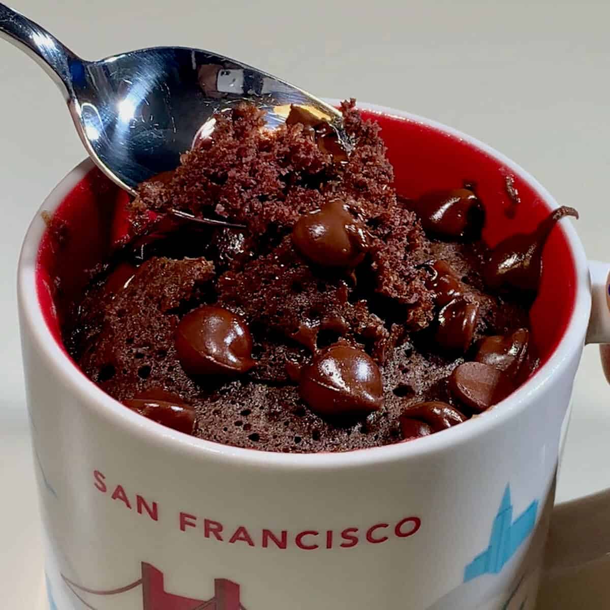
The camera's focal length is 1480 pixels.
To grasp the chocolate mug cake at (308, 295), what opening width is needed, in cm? approximately 7.3 centimeters
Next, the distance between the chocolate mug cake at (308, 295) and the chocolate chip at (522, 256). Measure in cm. approximately 4.3 centimeters
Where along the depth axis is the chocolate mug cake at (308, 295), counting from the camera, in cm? approximately 24.1 centimeters
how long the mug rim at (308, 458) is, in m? approximately 0.080 meters
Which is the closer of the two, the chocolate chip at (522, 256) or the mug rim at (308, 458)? the mug rim
